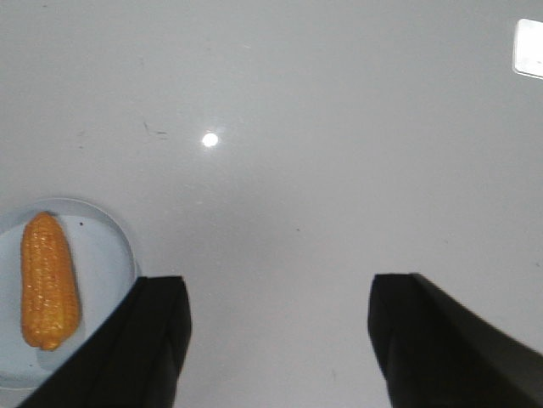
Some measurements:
Measured from the camera, pixel (x=165, y=20) is 55 cm away.
From the look of it, pixel (x=467, y=144) is 50 cm from the camera.
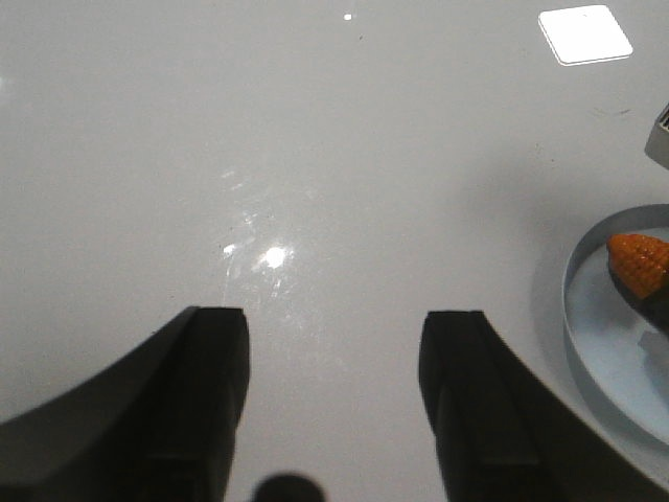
Measured from the camera, pixel (x=118, y=274) is 41 cm away.
From the look of it, pixel (x=151, y=457) is 8 cm from the camera.
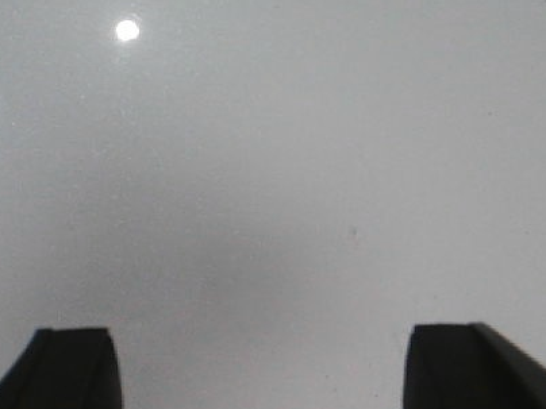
Measured from the camera, pixel (x=207, y=288) is 34 cm away.
From the look of it, pixel (x=406, y=338) is 34 cm from the camera.
